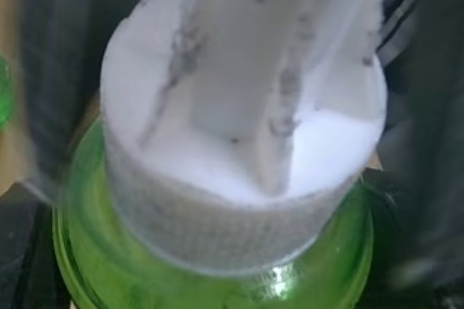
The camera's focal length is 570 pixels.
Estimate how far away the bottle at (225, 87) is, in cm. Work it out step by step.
True size ≈ 2.8 cm
Edges: (108, 50), (377, 136)
Apparent size = √((377 - 108)² + (136 - 50)²) = 282 px
Distance from the camera = focal length · true size / apparent size = 570 · 2.8 / 282 = 5.7 cm
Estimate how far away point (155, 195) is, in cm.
5.7
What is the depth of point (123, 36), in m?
0.058
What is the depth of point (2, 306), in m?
0.062
